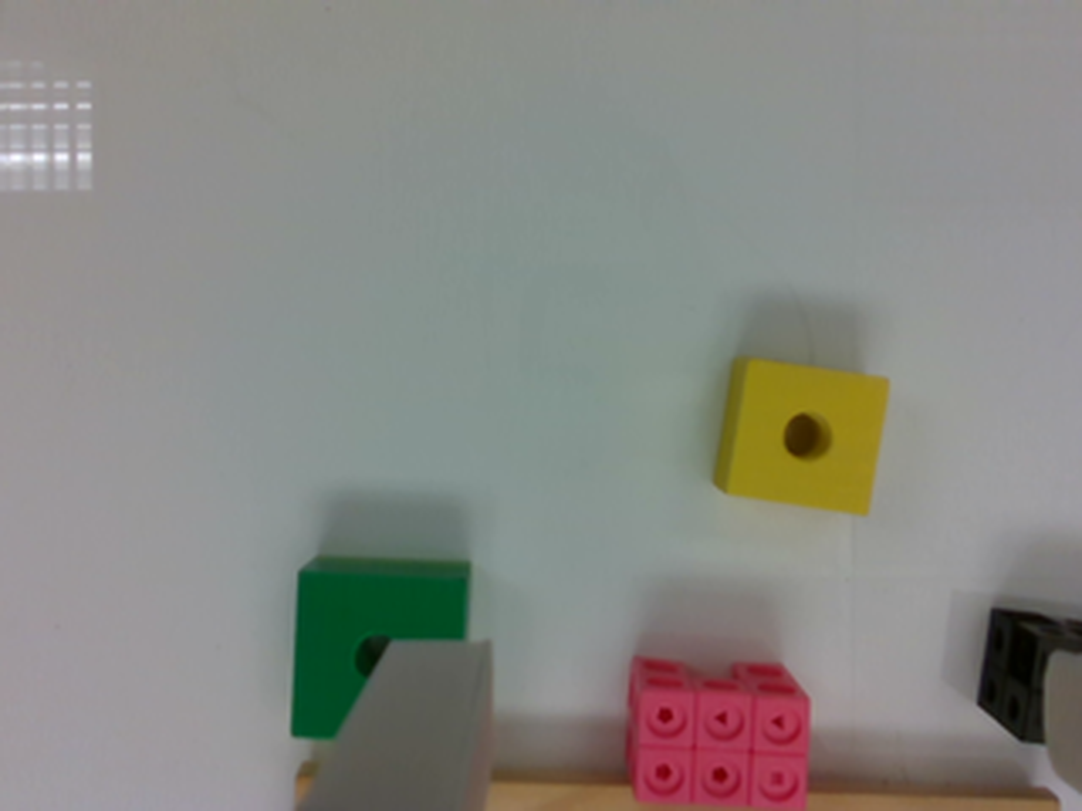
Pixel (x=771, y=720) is 1.4 inches above the table.
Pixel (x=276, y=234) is 0.0 inches above the table.
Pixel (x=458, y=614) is 1.1 inches above the table.
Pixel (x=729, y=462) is 0.9 inches above the table.
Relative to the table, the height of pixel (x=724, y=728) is 1.4 inches.
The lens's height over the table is 15.2 inches.
